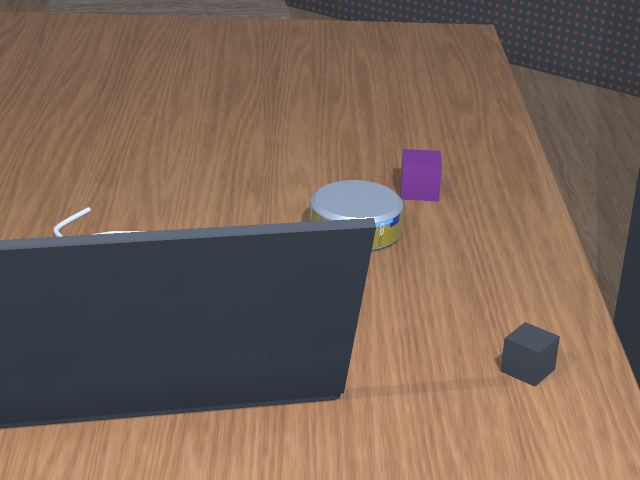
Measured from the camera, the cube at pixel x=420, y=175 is 48 inches away.
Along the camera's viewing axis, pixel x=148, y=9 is 90 inches out.
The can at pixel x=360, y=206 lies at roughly 45 inches from the camera.
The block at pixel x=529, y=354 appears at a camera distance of 37 inches.
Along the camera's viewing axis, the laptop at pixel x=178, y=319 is 32 inches out.
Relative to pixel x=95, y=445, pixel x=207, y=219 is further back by 12 inches.
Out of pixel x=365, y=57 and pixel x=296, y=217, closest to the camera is pixel x=296, y=217.
